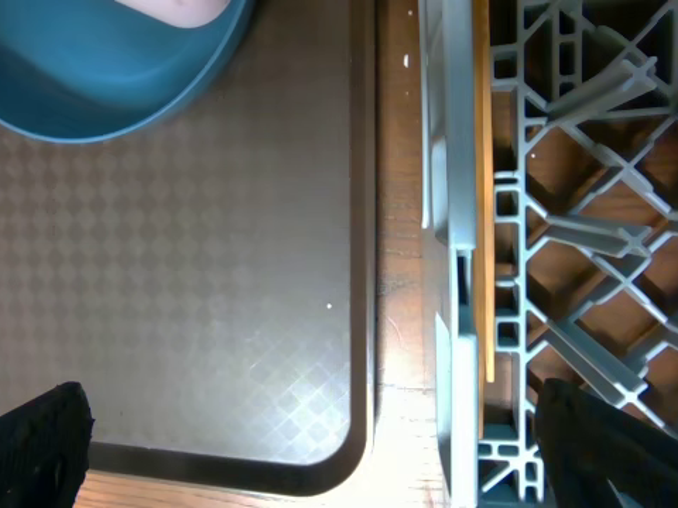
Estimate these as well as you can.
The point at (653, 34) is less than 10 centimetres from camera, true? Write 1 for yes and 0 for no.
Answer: 0
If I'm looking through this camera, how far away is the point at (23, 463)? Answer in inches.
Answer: 2.8
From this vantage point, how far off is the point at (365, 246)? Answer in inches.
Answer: 10.2
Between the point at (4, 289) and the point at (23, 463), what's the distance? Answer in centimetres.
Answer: 29.2
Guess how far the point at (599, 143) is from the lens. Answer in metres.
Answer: 0.222
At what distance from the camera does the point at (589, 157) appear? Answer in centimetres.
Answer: 23.9
